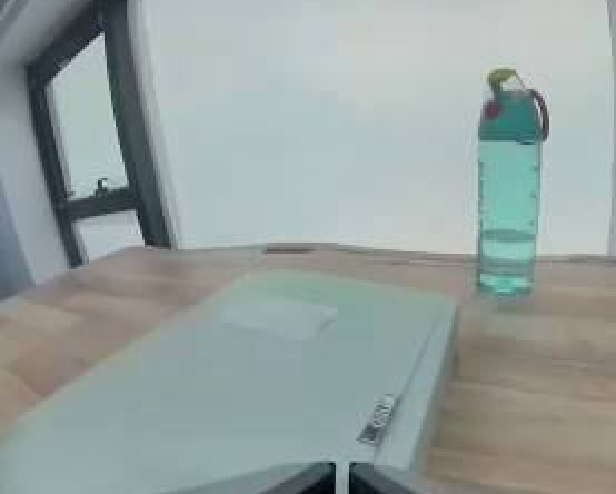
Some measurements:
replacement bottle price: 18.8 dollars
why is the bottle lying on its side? it isn't, it's standing upright
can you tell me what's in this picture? a pale green, flat box-like object with a small label lies on a wood-look table, with a teal see-through water bottle standing behind it and a dark-framed window off to the left.
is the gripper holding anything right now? no, nothing
Let me know how far beyond point x=468, y=78 point x=261, y=23 sits along the viewing direction. (in meters) 0.23 m
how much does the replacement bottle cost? the replacement bottle costs 18.8 dollars.
